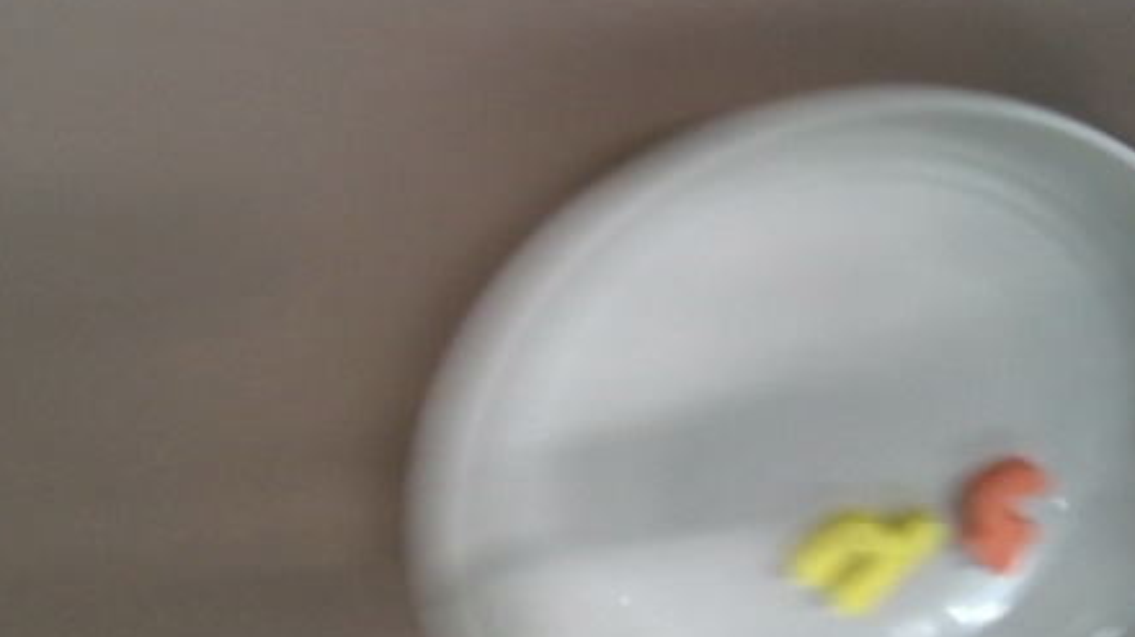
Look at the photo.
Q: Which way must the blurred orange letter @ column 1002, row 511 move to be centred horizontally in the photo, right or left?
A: Left
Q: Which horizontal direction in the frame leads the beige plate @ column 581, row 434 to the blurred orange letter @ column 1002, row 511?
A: Right
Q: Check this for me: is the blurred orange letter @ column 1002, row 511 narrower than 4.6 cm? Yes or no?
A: Yes
